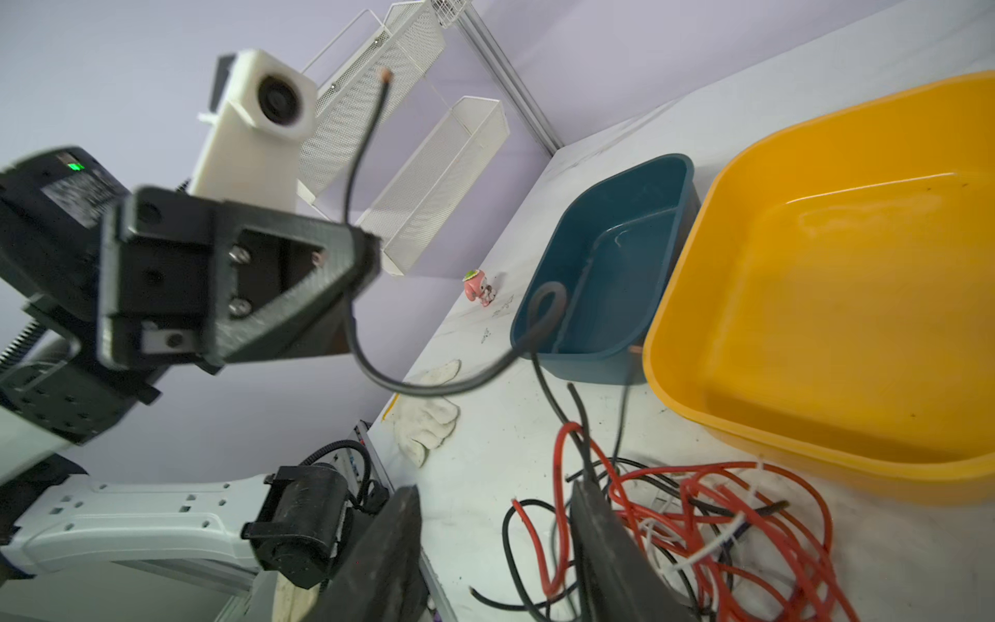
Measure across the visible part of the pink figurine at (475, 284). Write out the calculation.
Physical size: about 6.3 cm
Opposite edges: (468, 272), (487, 305)
Size in pixels = sqrt((487 - 468)^2 + (305 - 272)^2) = 38 px
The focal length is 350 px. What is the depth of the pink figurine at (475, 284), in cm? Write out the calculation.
Distance from the camera = focal length * physical size / size in pixels = 350 * 6.3 / 38 = 58.0 cm
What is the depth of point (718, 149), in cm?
42.4
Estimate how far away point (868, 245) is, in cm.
24.7
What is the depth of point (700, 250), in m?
0.282
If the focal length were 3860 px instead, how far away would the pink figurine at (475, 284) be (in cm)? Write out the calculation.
Distance from the camera = focal length * physical size / size in pixels = 3860 * 6.3 / 38 = 639.9 cm
